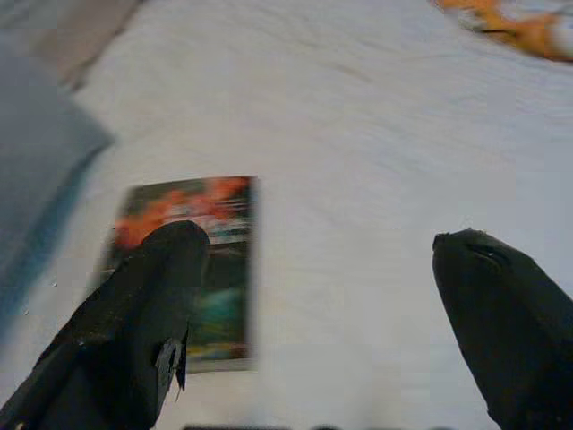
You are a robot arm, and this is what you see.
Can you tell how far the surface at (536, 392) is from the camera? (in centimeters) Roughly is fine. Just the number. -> 6
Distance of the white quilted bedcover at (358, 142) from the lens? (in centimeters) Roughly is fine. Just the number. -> 44
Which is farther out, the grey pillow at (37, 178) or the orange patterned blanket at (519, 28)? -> orange patterned blanket
